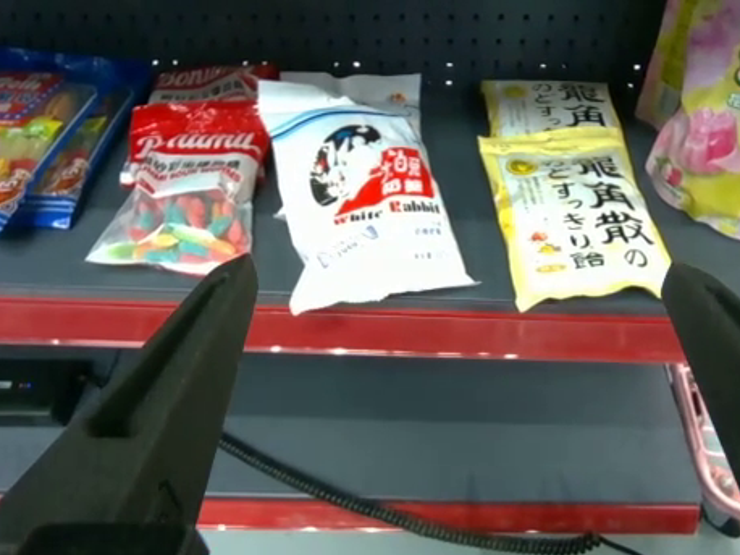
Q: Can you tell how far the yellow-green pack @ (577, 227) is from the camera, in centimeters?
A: about 35.8 cm
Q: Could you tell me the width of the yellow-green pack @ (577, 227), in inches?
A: about 4.0 in
